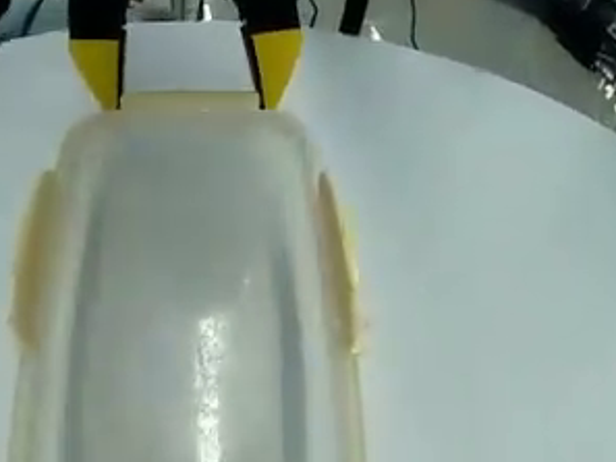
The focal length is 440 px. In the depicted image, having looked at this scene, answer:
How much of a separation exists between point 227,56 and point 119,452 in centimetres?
33.1

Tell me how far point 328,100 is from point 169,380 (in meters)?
0.269

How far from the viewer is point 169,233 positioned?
182 mm

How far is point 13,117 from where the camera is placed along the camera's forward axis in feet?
0.894

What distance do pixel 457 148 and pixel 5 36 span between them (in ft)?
2.518

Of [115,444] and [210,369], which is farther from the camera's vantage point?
[210,369]

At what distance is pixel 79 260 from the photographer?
16.8 centimetres

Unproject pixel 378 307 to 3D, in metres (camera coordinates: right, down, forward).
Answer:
(0.040, 0.041, 0.241)

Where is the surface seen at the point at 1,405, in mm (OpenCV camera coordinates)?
(-142, 78, 155)

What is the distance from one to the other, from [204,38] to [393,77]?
0.584ft

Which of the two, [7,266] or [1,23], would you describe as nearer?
[7,266]

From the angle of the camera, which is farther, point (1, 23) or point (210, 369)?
point (1, 23)

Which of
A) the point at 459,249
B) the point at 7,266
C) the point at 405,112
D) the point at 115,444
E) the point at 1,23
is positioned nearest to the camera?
the point at 115,444

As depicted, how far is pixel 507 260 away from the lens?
0.973 ft

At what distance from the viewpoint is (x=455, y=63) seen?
0.478 meters

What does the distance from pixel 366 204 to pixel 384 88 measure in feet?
0.518

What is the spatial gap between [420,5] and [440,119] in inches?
108.78

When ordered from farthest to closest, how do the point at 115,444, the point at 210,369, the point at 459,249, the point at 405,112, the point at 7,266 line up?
the point at 405,112 > the point at 459,249 > the point at 7,266 > the point at 210,369 > the point at 115,444

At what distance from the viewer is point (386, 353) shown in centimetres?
22.5

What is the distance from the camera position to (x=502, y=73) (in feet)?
7.596

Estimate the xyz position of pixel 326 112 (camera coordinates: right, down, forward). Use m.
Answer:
(0.018, -0.093, 0.338)

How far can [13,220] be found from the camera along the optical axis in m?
0.217

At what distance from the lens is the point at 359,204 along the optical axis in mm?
285
